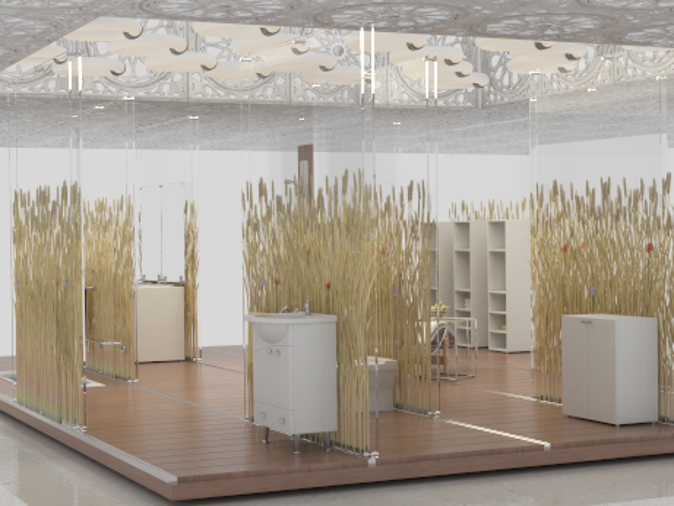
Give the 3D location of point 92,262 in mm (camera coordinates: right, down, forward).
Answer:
(-2389, 94, 12547)

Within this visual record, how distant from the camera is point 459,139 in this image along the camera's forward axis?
15904 millimetres

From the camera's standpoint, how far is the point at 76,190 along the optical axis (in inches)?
346

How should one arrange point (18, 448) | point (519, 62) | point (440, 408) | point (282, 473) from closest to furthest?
point (282, 473) → point (18, 448) → point (440, 408) → point (519, 62)

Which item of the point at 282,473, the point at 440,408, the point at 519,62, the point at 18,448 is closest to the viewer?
the point at 282,473

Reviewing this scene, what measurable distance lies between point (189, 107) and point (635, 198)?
6555mm

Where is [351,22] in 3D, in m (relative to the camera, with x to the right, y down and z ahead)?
(0.08, -1.37, 7.73)

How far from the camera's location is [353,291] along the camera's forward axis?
25.5 ft

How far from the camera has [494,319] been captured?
14821mm

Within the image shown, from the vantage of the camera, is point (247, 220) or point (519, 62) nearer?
point (247, 220)

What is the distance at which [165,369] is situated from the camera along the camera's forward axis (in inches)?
511

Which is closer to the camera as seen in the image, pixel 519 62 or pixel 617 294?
pixel 617 294

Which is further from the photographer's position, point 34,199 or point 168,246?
point 168,246

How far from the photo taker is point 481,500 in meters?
7.32

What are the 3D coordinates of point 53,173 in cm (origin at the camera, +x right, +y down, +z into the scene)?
(-202, -57, 909)

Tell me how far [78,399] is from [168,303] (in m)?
4.94

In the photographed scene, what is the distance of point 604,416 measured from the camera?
909 cm

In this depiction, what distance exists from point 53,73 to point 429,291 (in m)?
3.10

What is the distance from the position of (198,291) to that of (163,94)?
2.15 metres

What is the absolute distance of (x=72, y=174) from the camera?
8706 millimetres

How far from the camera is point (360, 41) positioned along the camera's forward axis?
301 inches

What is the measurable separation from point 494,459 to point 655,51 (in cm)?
311

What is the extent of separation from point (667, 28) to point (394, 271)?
8.69 ft
